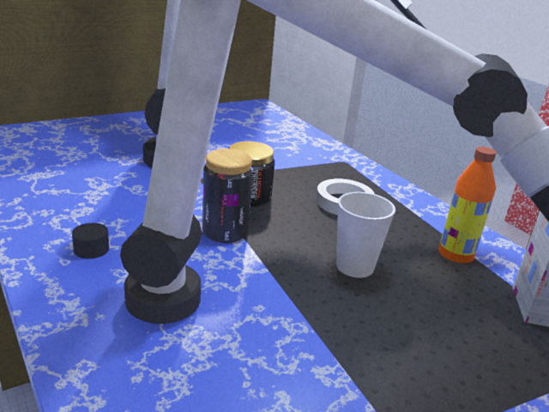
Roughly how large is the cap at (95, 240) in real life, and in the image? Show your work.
Actual span: about 4.9 cm
Endpoints: (73, 240), (108, 240)
Apparent span = 108 - 73 = 35 px
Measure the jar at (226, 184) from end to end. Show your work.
Actual span: about 14.7 cm
Endpoints: (225, 242), (228, 149)
Apparent span = sqrt((228 - 225)^2 + (242 - 149)^2) = 93 px
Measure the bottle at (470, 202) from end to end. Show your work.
Actual span: about 18.7 cm
Endpoints: (453, 260), (487, 147)
Apparent span = sqrt((487 - 453)^2 + (260 - 147)^2) = 118 px
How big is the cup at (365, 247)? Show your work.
Actual span: about 12.7 cm
Endpoints: (364, 277), (367, 193)
Apparent span = sqrt((367 - 364)^2 + (277 - 193)^2) = 84 px
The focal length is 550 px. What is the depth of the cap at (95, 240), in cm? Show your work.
Depth = focal length * actual span / apparent span = 550 * 4.9 / 35 = 77.0 cm
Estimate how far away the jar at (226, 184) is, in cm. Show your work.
Depth = focal length * actual span / apparent span = 550 * 14.7 / 93 = 86.9 cm
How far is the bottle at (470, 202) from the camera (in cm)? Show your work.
Depth = focal length * actual span / apparent span = 550 * 18.7 / 118 = 87.2 cm
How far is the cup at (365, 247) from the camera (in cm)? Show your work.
Depth = focal length * actual span / apparent span = 550 * 12.7 / 84 = 83.2 cm
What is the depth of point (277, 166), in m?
1.163
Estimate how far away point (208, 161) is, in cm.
82.3
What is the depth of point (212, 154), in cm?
84.6
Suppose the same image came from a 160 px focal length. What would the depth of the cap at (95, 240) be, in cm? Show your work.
Depth = focal length * actual span / apparent span = 160 * 4.9 / 35 = 22.4 cm
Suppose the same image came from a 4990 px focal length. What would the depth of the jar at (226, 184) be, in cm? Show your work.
Depth = focal length * actual span / apparent span = 4990 * 14.7 / 93 = 788.7 cm
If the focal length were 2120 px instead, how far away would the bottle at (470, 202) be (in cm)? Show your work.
Depth = focal length * actual span / apparent span = 2120 * 18.7 / 118 = 336.0 cm
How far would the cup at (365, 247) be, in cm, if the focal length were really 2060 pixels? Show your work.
Depth = focal length * actual span / apparent span = 2060 * 12.7 / 84 = 311.5 cm
